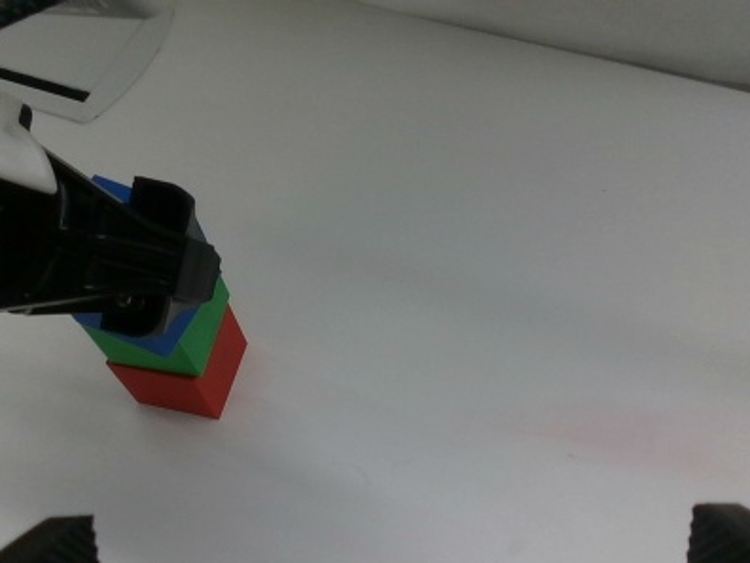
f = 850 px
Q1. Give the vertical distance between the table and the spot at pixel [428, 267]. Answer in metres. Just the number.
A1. 0.000

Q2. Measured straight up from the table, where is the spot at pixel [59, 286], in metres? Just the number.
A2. 0.183

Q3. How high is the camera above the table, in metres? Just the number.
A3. 0.424

